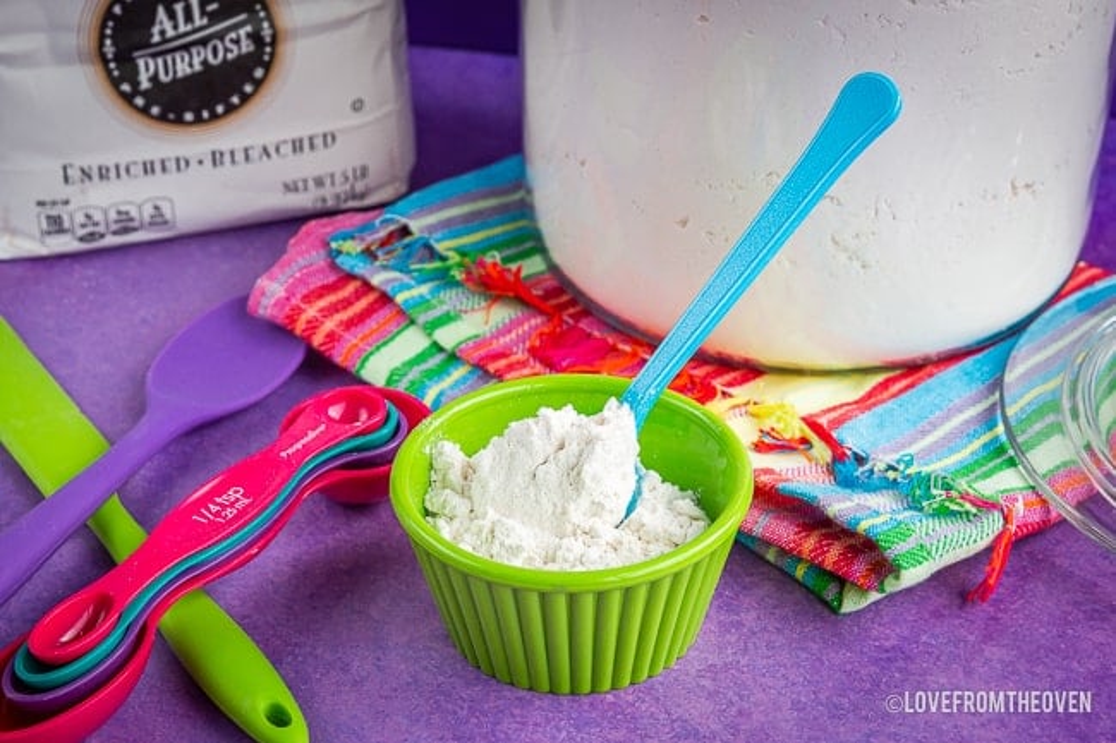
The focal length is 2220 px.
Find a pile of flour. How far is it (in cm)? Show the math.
Position in the image: (557, 495)
Opposite edges: (430, 488), (708, 519)
Span in the image = √((708 − 430)² + (519 − 488)²) = 280 px
Physical span ≈ 7.1 cm
Depth = focal length × physical span ÷ span in the image = 2220 × 7.1 ÷ 280 = 56.3 cm
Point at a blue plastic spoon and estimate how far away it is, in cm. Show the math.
Position in the image: (768, 234)
Opposite edges: (624, 515), (885, 76)
Span in the image = √((885 − 624)² + (515 − 76)²) = 511 px
Physical span ≈ 13.3 cm
Depth = focal length × physical span ÷ span in the image = 2220 × 13.3 ÷ 511 = 57.8 cm
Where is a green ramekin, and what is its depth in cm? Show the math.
Position in the image: (591, 601)
Opposite edges: (430, 584), (749, 501)
Span in the image = √((749 − 430)² + (584 − 501)²) = 330 px
Physical span ≈ 8.2 cm
Depth = focal length × physical span ÷ span in the image = 2220 × 8.2 ÷ 330 = 55.2 cm
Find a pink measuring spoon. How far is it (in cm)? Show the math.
Position in the image: (203, 522)
Opposite edges: (35, 656), (375, 392)
Span in the image = √((375 − 35)² + (656 − 392)²) = 430 px
Physical span ≈ 11.1 cm
Depth = focal length × physical span ÷ span in the image = 2220 × 11.1 ÷ 430 = 57.3 cm
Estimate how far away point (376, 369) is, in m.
0.684
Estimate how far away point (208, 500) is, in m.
0.576
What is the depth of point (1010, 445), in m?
0.636
